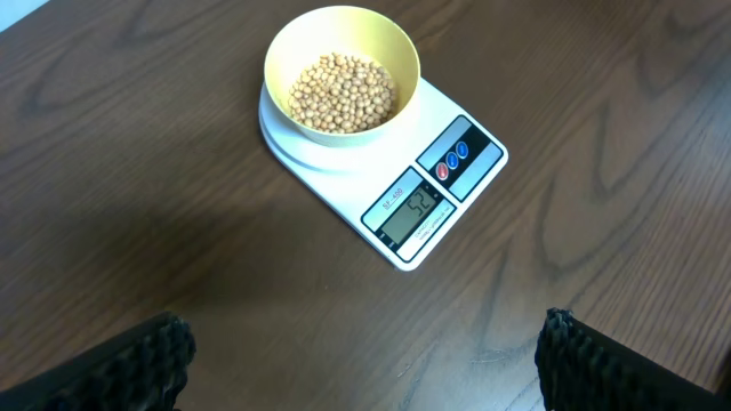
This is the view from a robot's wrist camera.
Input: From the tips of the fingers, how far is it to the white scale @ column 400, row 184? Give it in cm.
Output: 23.2 cm.
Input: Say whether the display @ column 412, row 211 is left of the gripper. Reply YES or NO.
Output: NO.
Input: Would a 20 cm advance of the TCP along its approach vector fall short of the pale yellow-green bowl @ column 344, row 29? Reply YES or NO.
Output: YES.
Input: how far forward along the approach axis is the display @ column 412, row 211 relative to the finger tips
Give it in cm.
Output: 21.0 cm.
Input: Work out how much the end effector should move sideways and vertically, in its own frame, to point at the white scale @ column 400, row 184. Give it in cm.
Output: Right: 2.8 cm and down: 5.2 cm.
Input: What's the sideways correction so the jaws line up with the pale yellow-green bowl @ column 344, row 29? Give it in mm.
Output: Left: 20 mm.
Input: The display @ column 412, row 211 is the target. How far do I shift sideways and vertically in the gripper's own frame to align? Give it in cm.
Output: Right: 3.8 cm and down: 7.1 cm.
